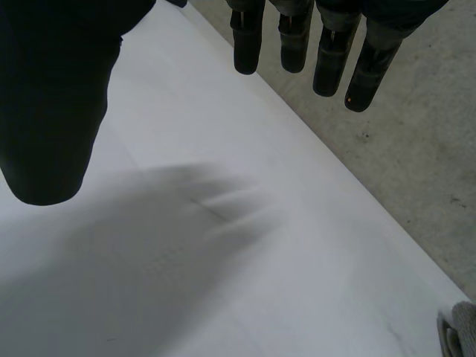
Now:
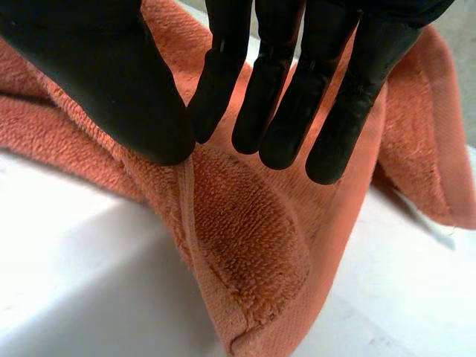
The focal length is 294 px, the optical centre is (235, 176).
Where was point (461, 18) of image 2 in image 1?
[420, 119]
